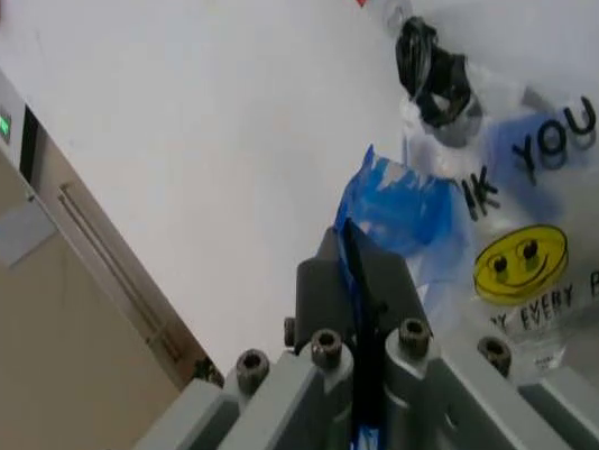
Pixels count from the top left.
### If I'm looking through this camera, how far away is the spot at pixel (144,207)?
approx. 2.8 feet

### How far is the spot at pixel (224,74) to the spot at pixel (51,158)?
approx. 10.7 feet

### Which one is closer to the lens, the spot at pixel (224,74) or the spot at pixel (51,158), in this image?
the spot at pixel (224,74)

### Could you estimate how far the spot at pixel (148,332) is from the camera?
approx. 10.9 feet

